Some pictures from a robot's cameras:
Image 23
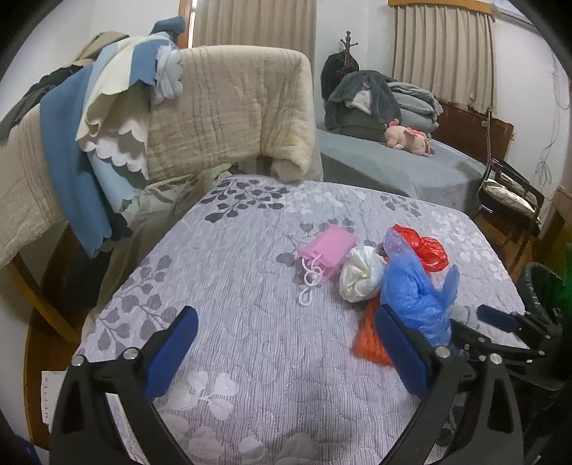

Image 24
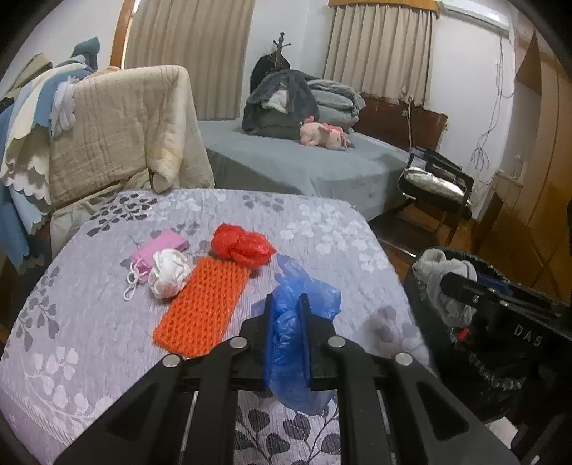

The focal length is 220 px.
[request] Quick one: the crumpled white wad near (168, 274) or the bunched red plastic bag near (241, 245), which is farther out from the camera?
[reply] That would be the bunched red plastic bag.
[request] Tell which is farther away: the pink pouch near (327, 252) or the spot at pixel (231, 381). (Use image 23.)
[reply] The pink pouch near (327, 252) lies farther out.
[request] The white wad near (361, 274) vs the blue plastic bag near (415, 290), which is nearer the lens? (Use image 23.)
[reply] It looks like the blue plastic bag is nearer.
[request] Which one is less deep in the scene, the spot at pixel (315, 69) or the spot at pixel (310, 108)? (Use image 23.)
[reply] Should be the spot at pixel (310, 108).
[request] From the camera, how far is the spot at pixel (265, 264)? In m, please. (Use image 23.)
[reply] Looks like 0.250 m.
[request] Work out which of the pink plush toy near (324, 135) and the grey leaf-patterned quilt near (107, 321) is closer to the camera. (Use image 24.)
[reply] The grey leaf-patterned quilt is the nearer one.
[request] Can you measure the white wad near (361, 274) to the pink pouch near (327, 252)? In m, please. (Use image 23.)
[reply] Estimated: 0.056 m.
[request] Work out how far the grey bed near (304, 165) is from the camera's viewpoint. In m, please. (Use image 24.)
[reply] 0.787 m from the camera.
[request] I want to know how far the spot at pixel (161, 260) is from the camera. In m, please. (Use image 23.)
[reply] 0.243 m, roughly.
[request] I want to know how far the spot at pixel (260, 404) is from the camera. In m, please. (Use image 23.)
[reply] About 0.130 m.
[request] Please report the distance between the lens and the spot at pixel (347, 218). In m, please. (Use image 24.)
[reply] About 0.415 m.
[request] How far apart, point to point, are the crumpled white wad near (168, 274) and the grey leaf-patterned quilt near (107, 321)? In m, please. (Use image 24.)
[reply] It comes to 0.102 m.
